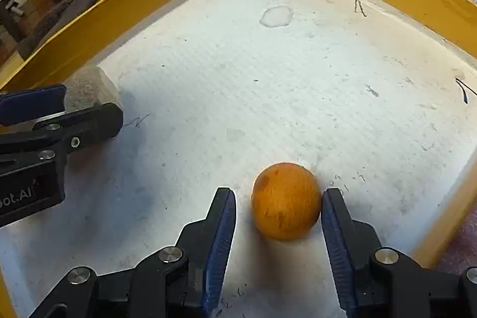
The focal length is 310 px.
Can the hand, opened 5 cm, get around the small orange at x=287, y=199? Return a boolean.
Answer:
True
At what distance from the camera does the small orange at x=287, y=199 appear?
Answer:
Somewhere near 102 mm.
